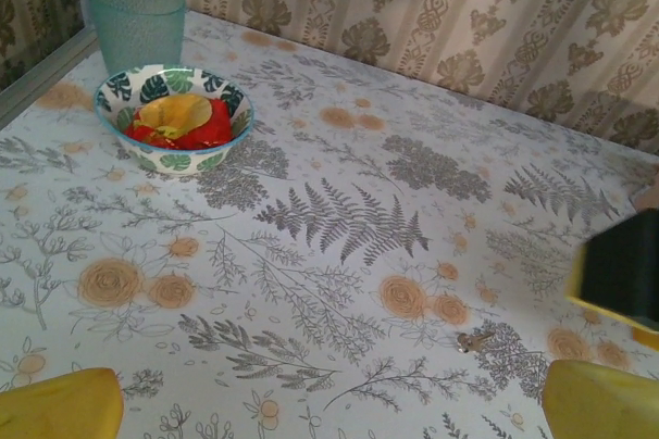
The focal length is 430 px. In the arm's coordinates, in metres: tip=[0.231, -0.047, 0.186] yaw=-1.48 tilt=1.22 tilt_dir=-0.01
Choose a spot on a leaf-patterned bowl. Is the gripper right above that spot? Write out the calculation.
Leaf-patterned bowl: at (129, 89)
Where the gripper would land: below the picture
Offset right in the picture ≈ -0.139 m
Offset up in the picture ≈ 0.295 m
Picture right, in the arm's axes = (cos(yaw), sin(yaw)) = (cos(-1.48), sin(-1.48)) = (0.091, -0.996)
Picture up, in the arm's axes = (-sin(yaw), cos(yaw)) = (0.996, 0.091)
Move = offset right × picture right + offset up × picture up = -0.139 × (0.091, -0.996) + 0.295 × (0.996, 0.091) = (0.281, 0.165) m
Target = tip + move = (0.231, -0.047) + (0.281, 0.165) = (0.512, 0.118) m
Distance to move = √(0.281² + 0.165²) = 0.326 m
Lined up (within 0.02 m)? 0.326 ≥ 0.02, so no
